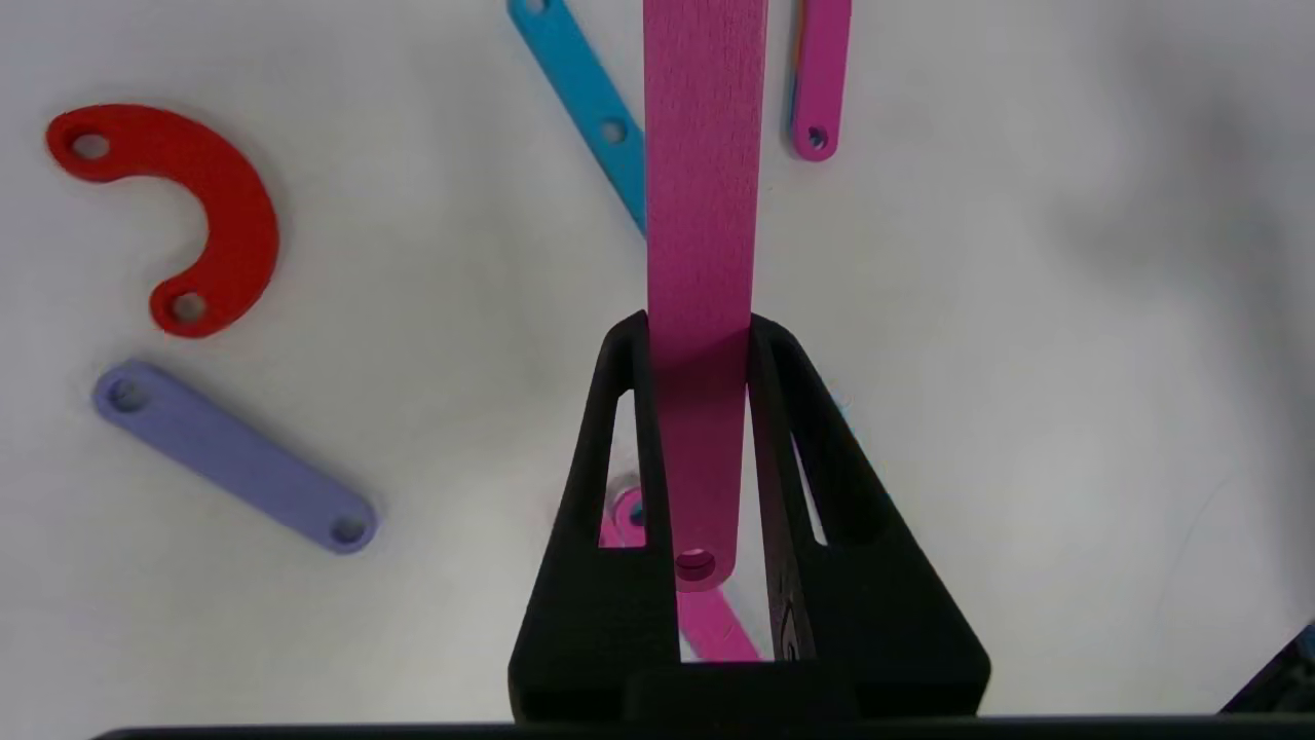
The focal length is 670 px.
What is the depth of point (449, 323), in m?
0.225
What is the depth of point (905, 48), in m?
0.290
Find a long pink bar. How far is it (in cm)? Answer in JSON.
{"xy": [705, 34], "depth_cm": 9.8}
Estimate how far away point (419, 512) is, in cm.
22.2
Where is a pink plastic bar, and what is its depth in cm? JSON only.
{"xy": [824, 34], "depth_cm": 26.5}
